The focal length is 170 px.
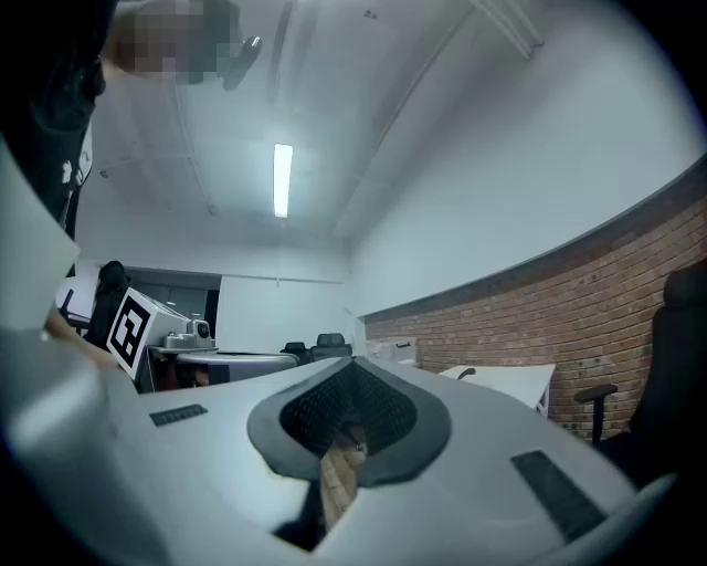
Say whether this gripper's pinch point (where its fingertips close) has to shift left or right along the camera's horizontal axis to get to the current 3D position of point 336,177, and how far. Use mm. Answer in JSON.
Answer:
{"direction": "left", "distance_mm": 242}

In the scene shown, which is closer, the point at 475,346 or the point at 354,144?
the point at 475,346

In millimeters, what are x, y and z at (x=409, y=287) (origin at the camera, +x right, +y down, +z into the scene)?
(609, 111, 1783)

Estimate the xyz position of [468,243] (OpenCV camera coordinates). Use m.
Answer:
(0.896, -0.267, 1.138)

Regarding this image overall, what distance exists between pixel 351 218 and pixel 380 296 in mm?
1531

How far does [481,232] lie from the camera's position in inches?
40.84

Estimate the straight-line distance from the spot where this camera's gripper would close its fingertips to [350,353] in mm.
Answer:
2104

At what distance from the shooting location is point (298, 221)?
9.872ft

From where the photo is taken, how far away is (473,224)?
1.094 meters

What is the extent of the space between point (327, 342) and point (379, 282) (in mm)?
1087

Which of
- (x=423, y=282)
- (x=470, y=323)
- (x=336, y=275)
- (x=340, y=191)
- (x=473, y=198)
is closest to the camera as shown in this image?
(x=473, y=198)

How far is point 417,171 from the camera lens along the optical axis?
1.671 m

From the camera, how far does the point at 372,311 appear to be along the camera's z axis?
2.511 metres

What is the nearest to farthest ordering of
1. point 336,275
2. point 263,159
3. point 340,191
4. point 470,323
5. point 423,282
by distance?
point 470,323 < point 423,282 < point 263,159 < point 340,191 < point 336,275

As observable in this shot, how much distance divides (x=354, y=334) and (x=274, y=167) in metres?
2.819

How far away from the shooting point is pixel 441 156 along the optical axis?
1.328m

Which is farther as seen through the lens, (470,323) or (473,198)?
(470,323)

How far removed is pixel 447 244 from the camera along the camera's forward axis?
4.362ft

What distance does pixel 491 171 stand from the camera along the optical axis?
0.905 m

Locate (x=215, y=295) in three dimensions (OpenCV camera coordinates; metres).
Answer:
(-3.519, 0.454, 3.527)

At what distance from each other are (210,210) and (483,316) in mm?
4284

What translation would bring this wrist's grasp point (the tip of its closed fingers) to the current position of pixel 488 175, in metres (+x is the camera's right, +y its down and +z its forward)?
(1.015, -0.822, 0.818)

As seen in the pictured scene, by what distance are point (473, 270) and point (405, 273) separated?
810 millimetres

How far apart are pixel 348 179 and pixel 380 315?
2.091m

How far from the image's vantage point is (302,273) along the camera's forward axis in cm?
306.4

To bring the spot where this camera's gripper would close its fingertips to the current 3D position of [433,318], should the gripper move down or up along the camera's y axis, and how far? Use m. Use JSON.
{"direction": "down", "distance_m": 0.369}
